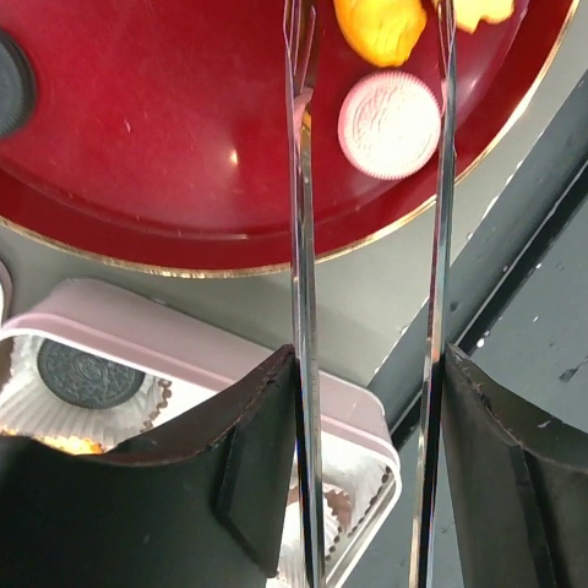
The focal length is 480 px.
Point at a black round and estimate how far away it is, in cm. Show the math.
Location: (87, 380)
Edges: (37, 364), (132, 396)
Apparent size = √((132 − 37)² + (396 − 364)²) = 100 px
Physical size ≈ 4.3 cm
Distance = focal length × physical size / apparent size = 480 × 4.3 / 100 = 20.6 cm
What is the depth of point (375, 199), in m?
0.224
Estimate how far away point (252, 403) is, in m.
0.098
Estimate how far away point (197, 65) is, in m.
0.196
